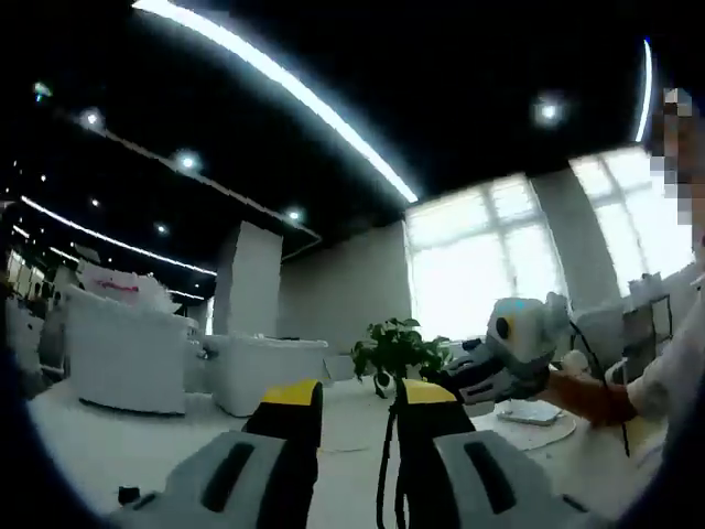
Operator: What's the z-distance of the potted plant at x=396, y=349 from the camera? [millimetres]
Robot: 852 mm.
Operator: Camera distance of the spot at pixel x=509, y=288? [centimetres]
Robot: Its depth is about 208.7 cm.
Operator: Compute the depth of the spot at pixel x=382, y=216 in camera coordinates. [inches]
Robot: 132.0 in or so.
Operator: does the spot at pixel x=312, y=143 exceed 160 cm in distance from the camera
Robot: yep
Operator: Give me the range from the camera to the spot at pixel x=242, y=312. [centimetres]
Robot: 259.2 cm, roughly.
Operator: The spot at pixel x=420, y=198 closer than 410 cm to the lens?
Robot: yep
